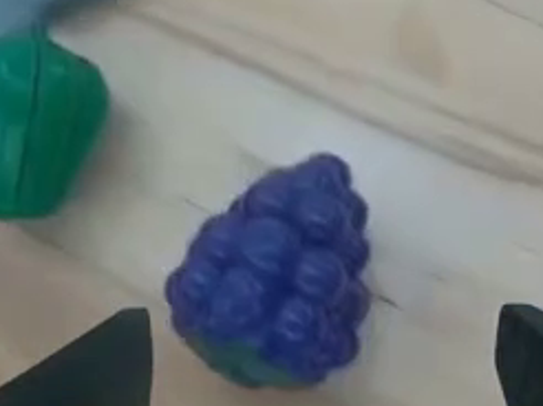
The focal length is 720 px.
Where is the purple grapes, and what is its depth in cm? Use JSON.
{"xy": [274, 276], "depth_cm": 16.4}
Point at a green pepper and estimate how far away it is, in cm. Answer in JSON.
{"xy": [20, 129], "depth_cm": 19.4}
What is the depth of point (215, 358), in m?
0.173
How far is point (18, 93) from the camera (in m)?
0.193
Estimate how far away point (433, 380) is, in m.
0.194
